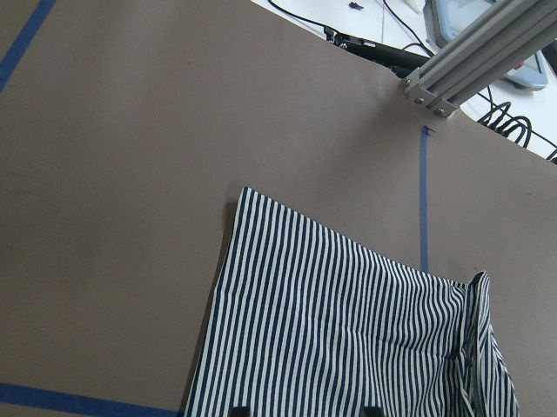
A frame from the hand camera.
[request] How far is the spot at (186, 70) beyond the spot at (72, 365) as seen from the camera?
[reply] ~115 mm.
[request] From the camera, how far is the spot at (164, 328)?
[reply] ~280 mm.
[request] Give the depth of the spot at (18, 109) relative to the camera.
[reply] ~289 mm.
